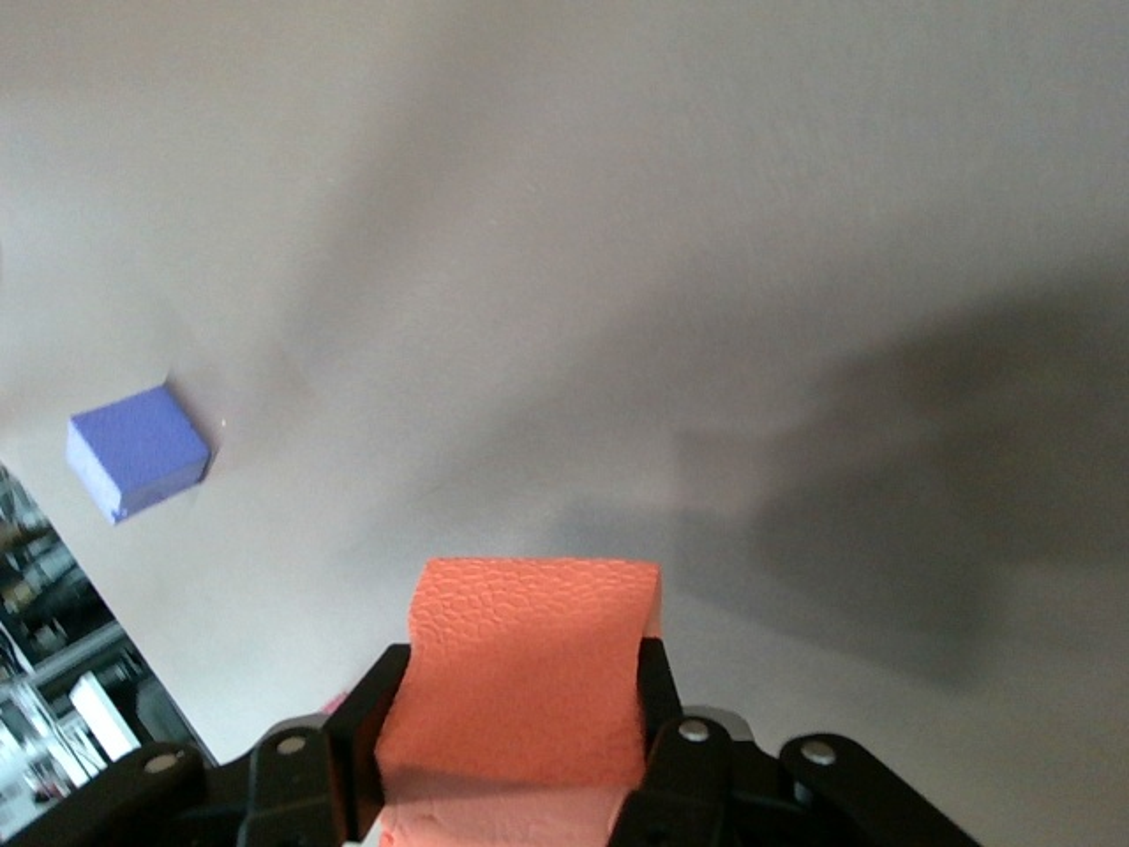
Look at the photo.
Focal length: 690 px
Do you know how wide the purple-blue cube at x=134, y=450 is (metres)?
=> Maybe 0.083 metres.
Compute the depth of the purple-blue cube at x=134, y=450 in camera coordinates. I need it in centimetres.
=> It's roughly 45.7 centimetres from the lens.
